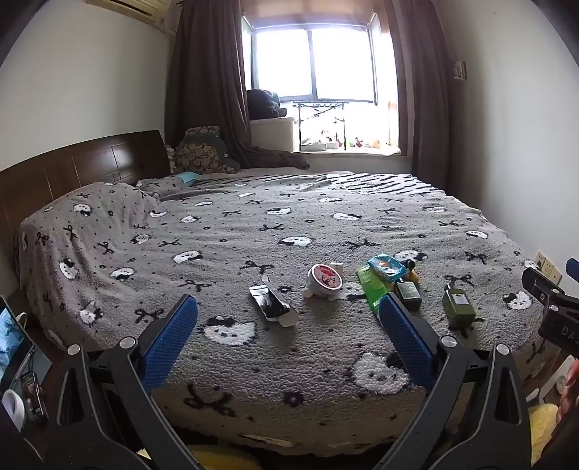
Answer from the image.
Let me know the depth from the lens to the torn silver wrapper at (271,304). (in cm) 39.3 cm, roughly.
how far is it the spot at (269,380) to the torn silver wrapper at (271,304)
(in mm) Roughly 152 mm in a straight line.
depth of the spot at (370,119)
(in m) About 2.229 m from the camera.
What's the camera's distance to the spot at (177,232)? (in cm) The depth is 74.4 cm.
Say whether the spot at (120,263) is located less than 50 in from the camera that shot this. Yes.
